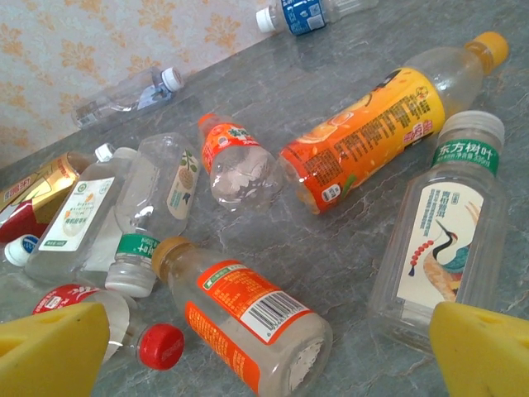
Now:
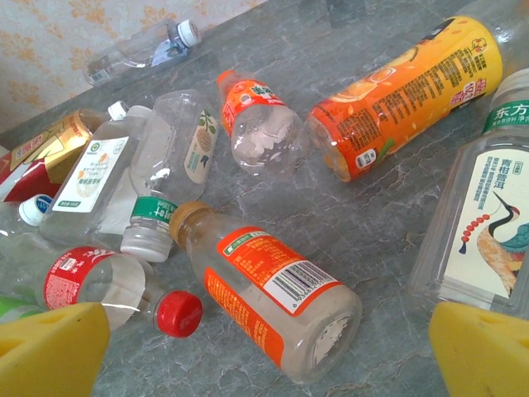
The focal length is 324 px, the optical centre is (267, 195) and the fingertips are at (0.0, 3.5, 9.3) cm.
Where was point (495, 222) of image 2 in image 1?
[438, 246]
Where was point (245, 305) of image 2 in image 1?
[224, 336]
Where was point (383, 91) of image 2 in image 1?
[342, 133]
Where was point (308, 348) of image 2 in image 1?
[282, 375]
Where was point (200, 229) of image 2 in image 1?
[181, 264]
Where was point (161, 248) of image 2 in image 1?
[145, 283]
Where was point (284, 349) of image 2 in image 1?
[260, 377]
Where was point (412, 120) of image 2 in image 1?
[370, 157]
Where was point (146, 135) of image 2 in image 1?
[131, 175]
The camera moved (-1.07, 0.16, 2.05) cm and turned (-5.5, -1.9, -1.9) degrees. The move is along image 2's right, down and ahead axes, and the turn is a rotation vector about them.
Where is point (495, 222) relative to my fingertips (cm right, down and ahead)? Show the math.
Same point in image 1: (438, 246)
Lens distortion: small
Without the rotation = (438, 246) rotated by (5.5, 1.9, 1.9) degrees = (449, 221)
Shift in x = 449 - 495 = -46 px
Pixels from centre = 449 - 267 = 182 px
Depth = (focal length * move right - pixels from centre * move ahead) / shift = (324 * (-1.07) - 182 * 2.05) / (-46) = (-346.68 - 373.1) / (-46) = -719.78 / (-46) = 15.6 cm
Right of the camera ≈ 11.1 cm
Down from the camera ≈ 1.3 cm
Offset = (right, down, depth) - fingertips = (11.1, 1.3, 15.6) - (0.0, 3.5, 9.3) = (11.1, -2.2, 6.3) cm
Between the fingers? no
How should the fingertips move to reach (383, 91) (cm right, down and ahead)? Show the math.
Same point in image 1: (342, 133)
Lens distortion: small
Without the rotation = (342, 133) rotated by (5.5, 1.9, 1.9) degrees = (358, 102)
Shift in x = 358 - 383 = -25 px
Pixels from centre = 358 - 267 = 91 px
Depth = (focal length * move right - pixels from centre * move ahead) / shift = (324 * (-1.07) - 91 * 2.05) / (-25) = (-346.68 - 186.55) / (-25) = -533.23 / (-25) = 21.3 cm
Right of the camera = (x - centre x) * depth / focal length = (383 - 267) * 21.3 / 324 = 7.6 cm
Down from the camera = (y - centre y) * depth / focal length = (91 - 195) * 21.3 / 324 = -6.8 cm
Offset = (right, down, depth) - fingertips = (7.6, -6.8, 21.3) - (0.0, 3.5, 9.3) = (7.6, -10.3, 12.0) cm
Between the fingers? no
